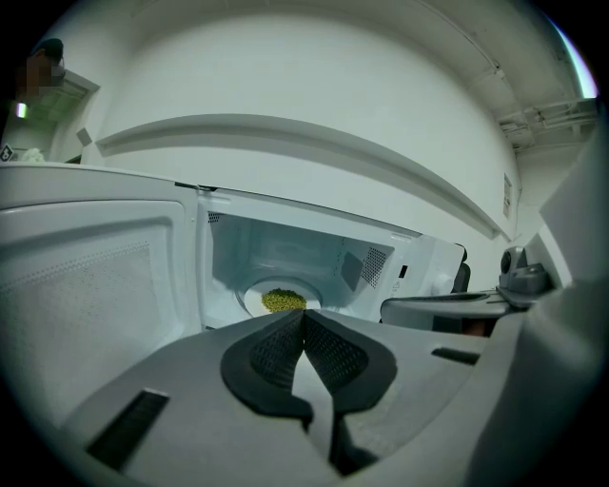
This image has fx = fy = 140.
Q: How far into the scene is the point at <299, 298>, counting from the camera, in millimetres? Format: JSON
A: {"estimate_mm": 303}
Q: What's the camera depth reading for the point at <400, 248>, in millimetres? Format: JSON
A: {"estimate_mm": 199}
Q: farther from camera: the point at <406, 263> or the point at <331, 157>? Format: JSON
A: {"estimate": "point at <406, 263>"}
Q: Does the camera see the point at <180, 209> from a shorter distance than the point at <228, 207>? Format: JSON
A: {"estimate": true}
